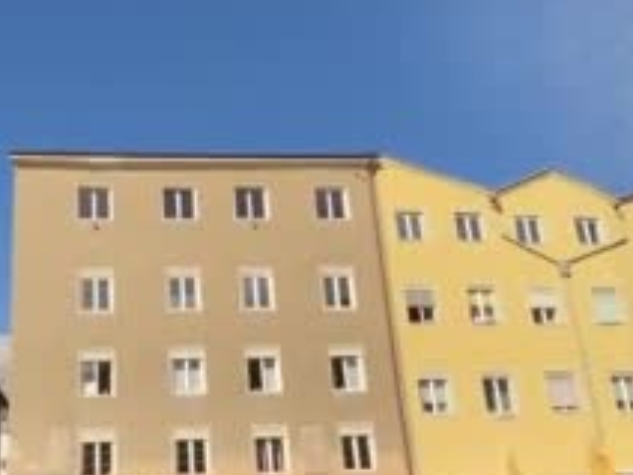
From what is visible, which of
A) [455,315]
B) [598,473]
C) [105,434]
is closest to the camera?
[598,473]

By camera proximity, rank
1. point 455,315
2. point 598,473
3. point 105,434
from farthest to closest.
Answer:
point 455,315
point 105,434
point 598,473

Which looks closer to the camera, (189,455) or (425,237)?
(189,455)

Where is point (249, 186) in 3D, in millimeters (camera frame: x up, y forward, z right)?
(2064, 35726, -2920)

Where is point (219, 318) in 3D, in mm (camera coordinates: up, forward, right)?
(-3137, 32614, -3818)

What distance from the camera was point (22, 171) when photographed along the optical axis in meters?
32.7

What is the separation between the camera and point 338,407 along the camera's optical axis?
106 feet

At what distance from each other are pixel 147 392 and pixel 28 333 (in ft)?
16.3

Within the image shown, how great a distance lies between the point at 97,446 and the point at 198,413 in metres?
3.88

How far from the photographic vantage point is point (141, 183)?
34236 mm

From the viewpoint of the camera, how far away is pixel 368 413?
3247 centimetres

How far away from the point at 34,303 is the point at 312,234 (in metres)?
11.6

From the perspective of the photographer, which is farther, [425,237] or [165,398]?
[425,237]

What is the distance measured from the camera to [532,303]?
3692 cm

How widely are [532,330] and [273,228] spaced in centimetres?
1128

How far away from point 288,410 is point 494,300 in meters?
10.2

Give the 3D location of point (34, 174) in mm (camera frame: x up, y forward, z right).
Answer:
(2487, 32852, -11242)

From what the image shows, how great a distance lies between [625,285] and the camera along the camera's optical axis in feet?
126

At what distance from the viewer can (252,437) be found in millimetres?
31029

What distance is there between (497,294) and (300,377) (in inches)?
372

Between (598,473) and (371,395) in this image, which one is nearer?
(598,473)

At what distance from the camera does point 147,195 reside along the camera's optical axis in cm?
3409

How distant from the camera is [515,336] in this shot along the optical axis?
118ft
